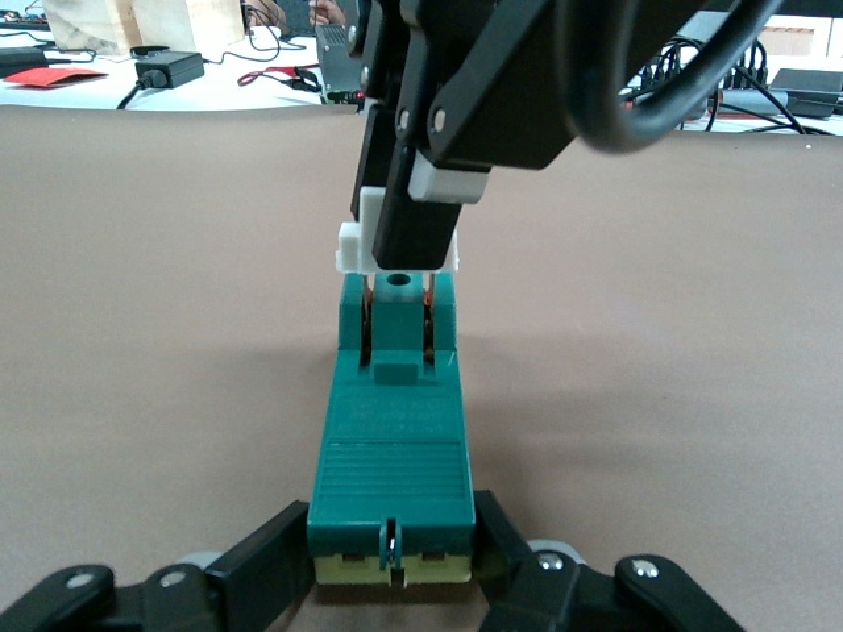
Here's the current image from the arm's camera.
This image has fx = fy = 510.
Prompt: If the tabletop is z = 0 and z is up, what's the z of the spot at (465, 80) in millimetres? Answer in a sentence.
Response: Its height is 122 mm.

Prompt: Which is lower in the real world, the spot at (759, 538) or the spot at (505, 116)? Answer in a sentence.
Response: The spot at (759, 538) is lower.

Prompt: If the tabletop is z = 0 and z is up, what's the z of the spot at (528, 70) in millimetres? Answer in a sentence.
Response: Its height is 126 mm.

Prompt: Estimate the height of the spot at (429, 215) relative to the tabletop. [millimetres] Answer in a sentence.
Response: It's 82 mm up.

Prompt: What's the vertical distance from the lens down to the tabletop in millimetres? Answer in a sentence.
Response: The camera is at 142 mm.

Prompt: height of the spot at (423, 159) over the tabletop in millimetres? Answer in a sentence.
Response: Its height is 100 mm.

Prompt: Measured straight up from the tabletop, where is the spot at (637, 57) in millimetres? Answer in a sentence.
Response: Its height is 128 mm.

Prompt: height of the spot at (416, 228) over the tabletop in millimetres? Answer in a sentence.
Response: It's 78 mm up.

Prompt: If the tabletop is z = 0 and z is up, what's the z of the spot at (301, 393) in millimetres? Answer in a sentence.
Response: It's 0 mm up.

